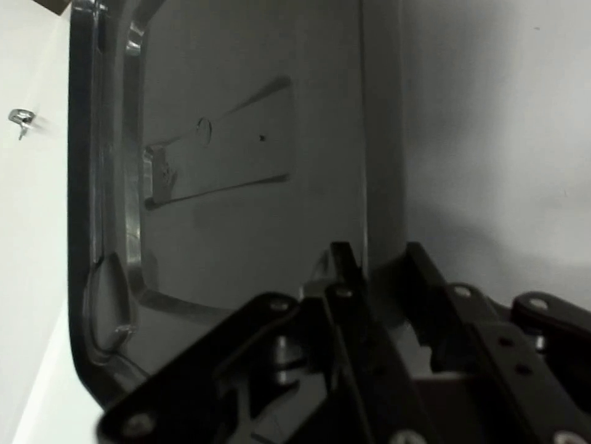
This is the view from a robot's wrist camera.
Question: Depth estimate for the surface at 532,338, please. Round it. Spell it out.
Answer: Twelve centimetres.

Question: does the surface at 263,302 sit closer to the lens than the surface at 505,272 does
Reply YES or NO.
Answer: YES.

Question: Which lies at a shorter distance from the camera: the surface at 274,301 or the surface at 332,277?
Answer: The surface at 274,301.

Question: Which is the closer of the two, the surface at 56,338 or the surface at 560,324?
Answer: The surface at 560,324.

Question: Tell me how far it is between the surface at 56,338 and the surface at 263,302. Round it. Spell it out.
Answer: Fifty-eight centimetres.

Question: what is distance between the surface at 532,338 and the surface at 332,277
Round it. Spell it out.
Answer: Six centimetres.

